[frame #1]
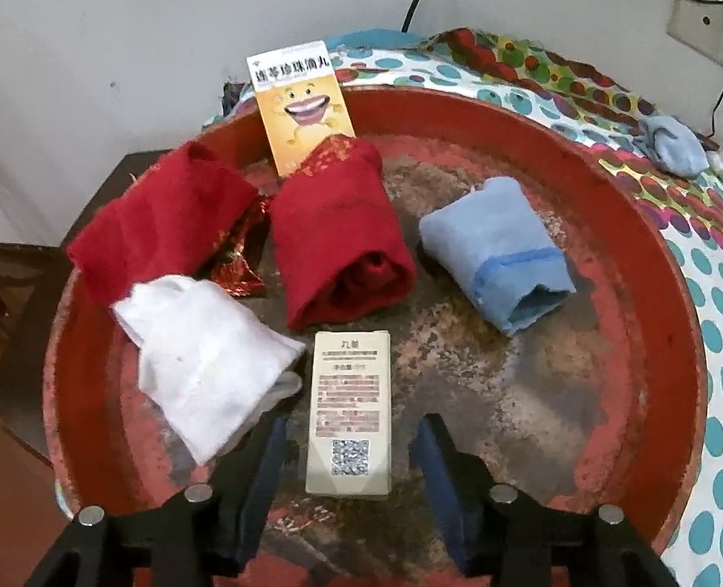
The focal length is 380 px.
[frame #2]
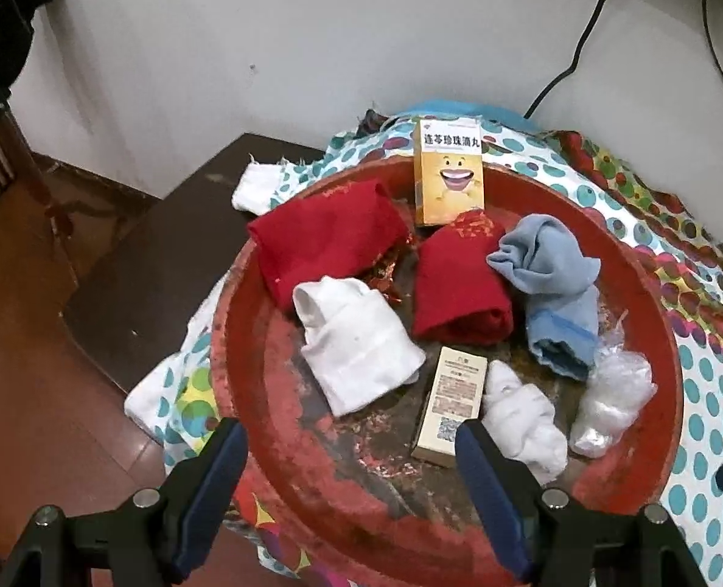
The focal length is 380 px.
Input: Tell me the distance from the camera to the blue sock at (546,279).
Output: approx. 19.0 cm
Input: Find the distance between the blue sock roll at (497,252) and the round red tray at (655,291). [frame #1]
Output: approx. 10.2 cm
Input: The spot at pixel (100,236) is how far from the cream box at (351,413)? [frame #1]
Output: approx. 15.3 cm
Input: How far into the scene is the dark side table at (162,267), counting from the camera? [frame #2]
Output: approx. 45.8 cm
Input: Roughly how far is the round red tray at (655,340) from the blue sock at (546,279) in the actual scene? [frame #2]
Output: approx. 13.2 cm
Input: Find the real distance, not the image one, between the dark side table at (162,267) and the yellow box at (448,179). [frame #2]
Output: approx. 38.9 cm
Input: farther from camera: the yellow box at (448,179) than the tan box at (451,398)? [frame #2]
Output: yep
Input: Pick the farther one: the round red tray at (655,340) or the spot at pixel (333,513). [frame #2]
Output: the round red tray at (655,340)
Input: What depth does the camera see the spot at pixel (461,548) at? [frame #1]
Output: approx. 6.4 cm
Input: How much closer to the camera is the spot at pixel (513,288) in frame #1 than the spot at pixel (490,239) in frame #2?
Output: 9.7 cm
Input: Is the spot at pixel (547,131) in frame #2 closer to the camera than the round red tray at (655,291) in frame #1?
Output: nope
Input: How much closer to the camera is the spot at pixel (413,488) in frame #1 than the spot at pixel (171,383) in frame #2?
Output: 21.1 cm
